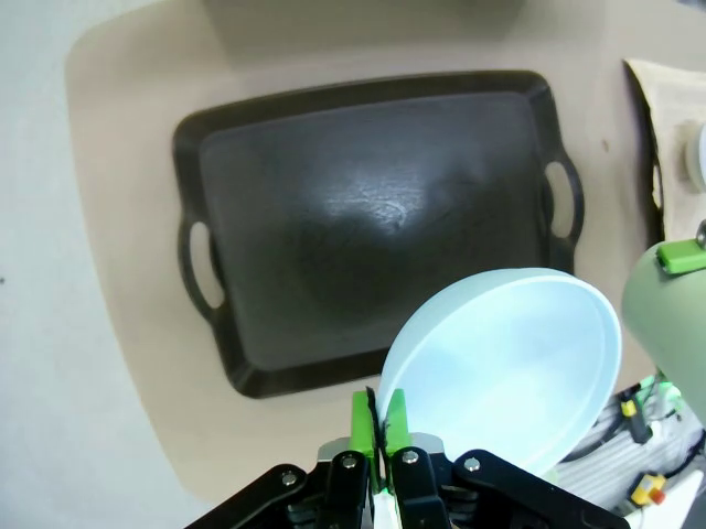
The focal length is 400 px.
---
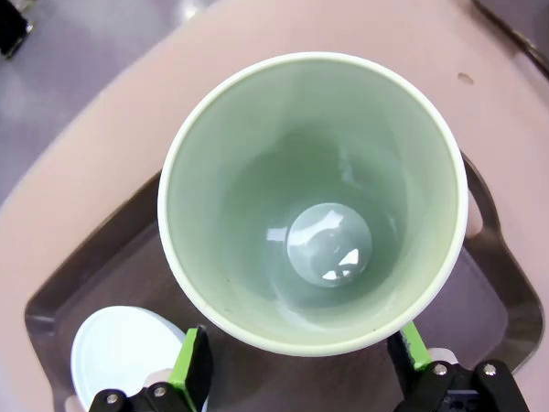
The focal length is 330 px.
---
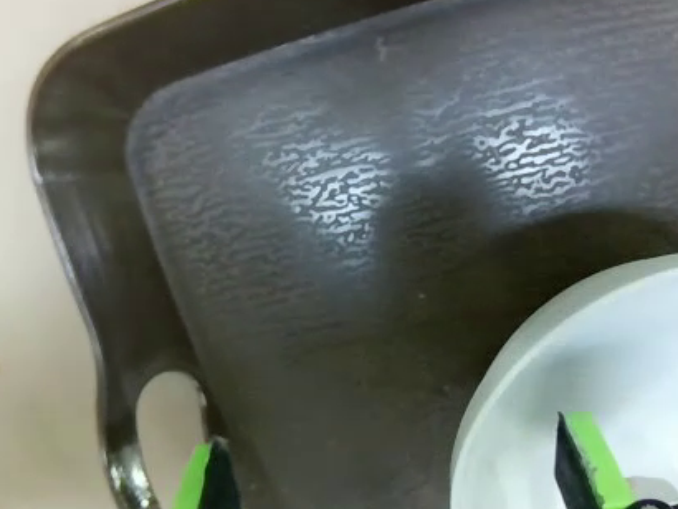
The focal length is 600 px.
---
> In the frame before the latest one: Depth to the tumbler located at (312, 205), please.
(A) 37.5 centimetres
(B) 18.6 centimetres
(B) 18.6 centimetres
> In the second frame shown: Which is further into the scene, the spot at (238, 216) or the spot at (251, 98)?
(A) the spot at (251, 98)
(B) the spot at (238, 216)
(B) the spot at (238, 216)
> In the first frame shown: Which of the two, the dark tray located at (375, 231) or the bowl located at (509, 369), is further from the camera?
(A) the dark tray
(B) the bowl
(A) the dark tray
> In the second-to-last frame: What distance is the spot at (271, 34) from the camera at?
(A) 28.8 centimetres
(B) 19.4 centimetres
(A) 28.8 centimetres
